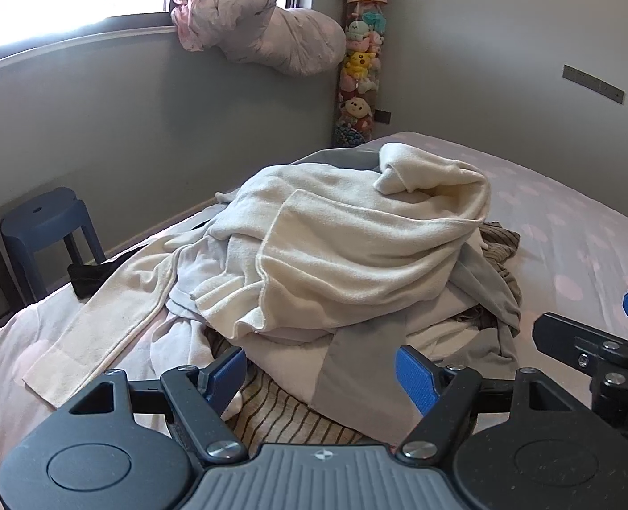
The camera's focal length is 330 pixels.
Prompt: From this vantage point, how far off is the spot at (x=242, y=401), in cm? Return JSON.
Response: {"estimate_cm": 27.4}

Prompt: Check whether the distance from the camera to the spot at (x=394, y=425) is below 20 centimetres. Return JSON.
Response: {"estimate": false}

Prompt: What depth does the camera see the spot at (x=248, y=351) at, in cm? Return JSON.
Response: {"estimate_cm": 30.3}

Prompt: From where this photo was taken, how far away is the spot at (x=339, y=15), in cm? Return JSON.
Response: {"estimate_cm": 173.7}

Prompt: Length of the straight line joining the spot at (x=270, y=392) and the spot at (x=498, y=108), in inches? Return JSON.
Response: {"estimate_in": 81.3}

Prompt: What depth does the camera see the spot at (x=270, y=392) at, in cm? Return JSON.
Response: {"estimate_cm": 29.0}

